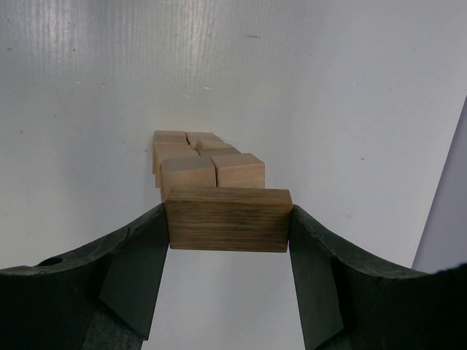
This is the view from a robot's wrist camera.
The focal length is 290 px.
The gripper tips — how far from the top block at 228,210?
1.7 cm
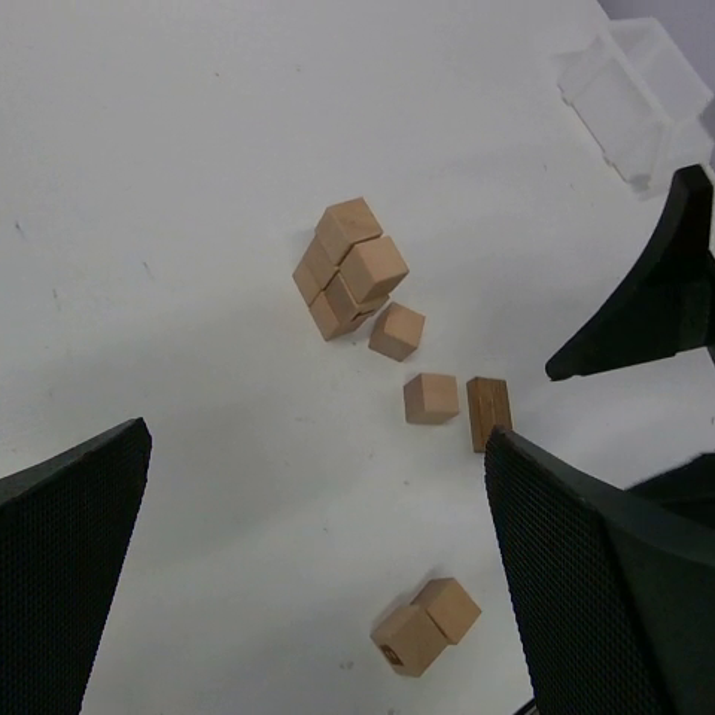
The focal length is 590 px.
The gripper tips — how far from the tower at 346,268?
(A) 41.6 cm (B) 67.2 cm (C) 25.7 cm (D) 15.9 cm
C
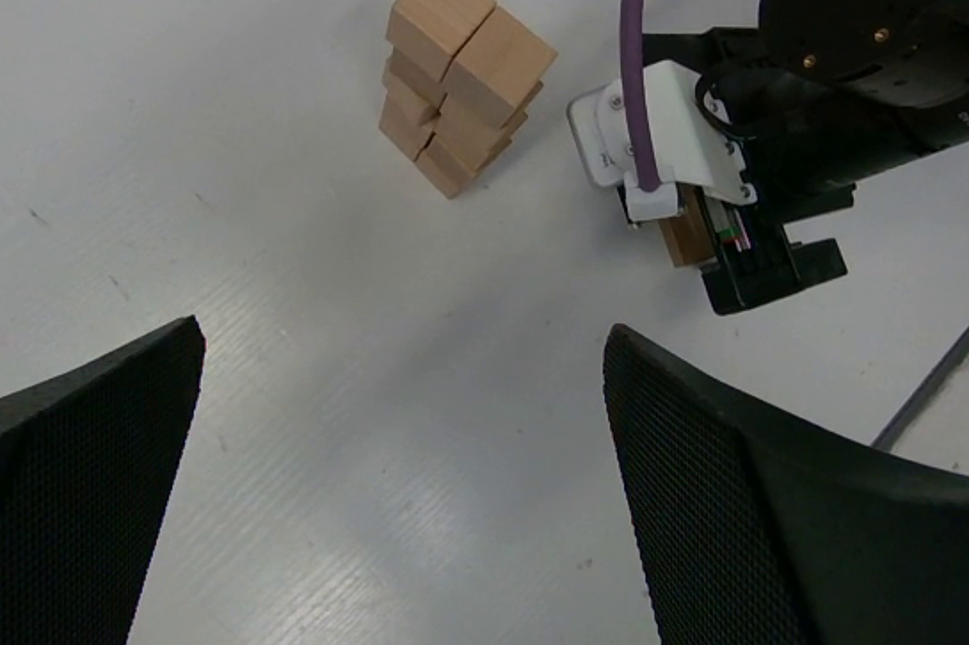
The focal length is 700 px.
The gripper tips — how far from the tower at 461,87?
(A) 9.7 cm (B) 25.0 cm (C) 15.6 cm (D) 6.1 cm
C
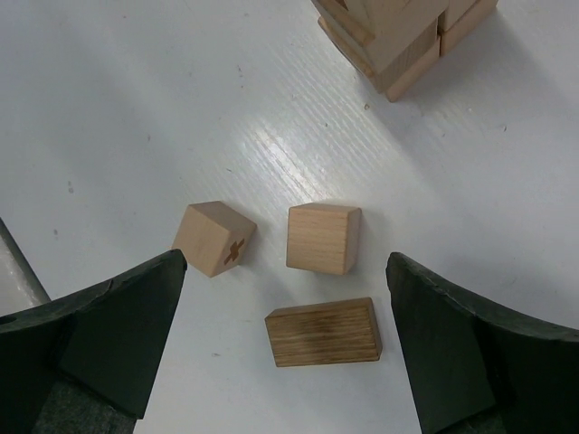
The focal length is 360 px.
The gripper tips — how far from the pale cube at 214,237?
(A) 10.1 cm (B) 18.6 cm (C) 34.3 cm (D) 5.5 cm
D
